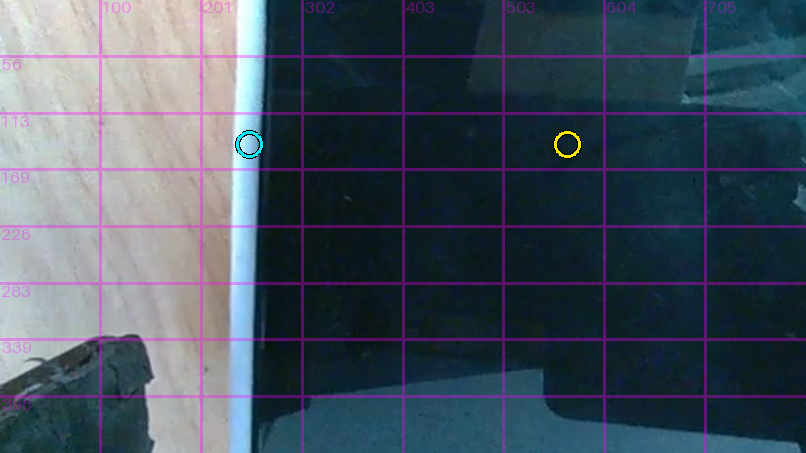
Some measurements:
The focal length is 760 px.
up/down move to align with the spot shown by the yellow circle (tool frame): up: 0.03 metres
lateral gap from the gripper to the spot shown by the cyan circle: left: 0.03 metres
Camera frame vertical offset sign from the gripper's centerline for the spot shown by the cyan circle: up
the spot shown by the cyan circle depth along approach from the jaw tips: 0.01 metres
